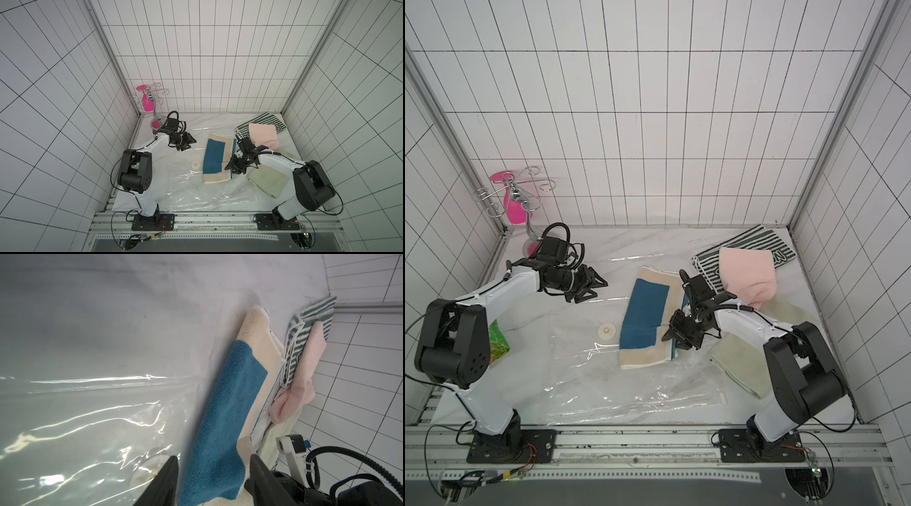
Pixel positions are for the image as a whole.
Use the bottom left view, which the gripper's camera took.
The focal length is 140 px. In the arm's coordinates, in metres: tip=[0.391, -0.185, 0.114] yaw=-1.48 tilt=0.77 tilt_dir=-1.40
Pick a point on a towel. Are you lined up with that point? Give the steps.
Towel: pixel (224, 417)
Going straight down, the gripper lands at: (148, 403)
Error right in the image ~ 0.098 m
Error up in the image ~ -0.054 m
Image right, in the arm's axes = (cos(yaw), sin(yaw)) = (cos(-1.48), sin(-1.48)) = (0.091, -0.996)
Image up, in the arm's axes = (-sin(yaw), cos(yaw)) = (0.996, 0.091)
Move = error right * image right + error up * image up = 0.098 * (0.091, -0.996) + (-0.054) * (0.996, 0.091) = (-0.045, -0.103) m
Target = tip + move = (0.391, -0.185) + (-0.045, -0.103) = (0.346, -0.288) m
Length of the move = sqrt((-0.045)**2 + (-0.103)**2) = 0.112 m
Lined up (within 0.02 m)? 0.112 >= 0.02, so no
